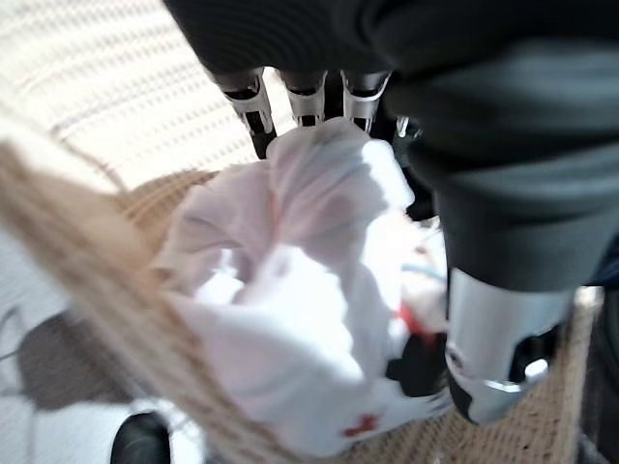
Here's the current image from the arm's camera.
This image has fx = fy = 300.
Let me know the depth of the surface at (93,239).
0.142 m
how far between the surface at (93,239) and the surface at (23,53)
0.145 m
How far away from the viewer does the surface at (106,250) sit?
0.143 m
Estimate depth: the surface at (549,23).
0.042 m
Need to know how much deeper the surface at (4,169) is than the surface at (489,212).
0.071 m
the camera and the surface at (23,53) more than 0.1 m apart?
Yep
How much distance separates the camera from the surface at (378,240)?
0.127 m
